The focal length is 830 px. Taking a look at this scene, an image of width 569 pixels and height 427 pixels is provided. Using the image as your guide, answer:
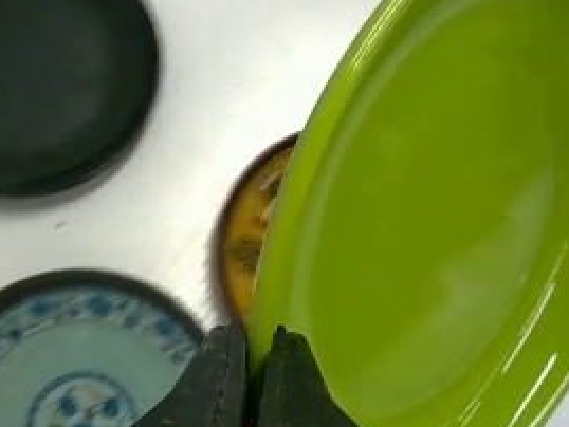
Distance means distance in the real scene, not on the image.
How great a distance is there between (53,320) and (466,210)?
10.82 inches

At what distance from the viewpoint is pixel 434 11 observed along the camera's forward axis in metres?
0.166

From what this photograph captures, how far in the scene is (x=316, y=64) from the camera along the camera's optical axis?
18.87 inches

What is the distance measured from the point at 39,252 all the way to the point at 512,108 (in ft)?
0.973

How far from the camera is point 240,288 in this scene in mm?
431

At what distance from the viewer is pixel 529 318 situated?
0.226 metres

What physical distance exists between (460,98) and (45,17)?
32.4cm

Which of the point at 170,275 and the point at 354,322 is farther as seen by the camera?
the point at 170,275

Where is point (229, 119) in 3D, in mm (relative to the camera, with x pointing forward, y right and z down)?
(462, -30, -52)

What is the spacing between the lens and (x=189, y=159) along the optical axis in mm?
453

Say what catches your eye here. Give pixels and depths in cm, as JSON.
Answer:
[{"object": "lime green plate", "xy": [485, 187], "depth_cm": 20.2}]

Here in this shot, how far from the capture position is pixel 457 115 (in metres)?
0.187

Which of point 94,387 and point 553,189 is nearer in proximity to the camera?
point 553,189

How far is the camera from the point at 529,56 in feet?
0.631

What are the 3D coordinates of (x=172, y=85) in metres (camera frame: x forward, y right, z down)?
(0.462, -0.062, -0.070)

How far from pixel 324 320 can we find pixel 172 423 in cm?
7.9

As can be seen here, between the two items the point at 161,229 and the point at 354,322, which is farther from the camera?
the point at 161,229

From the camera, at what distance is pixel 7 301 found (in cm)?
40.8
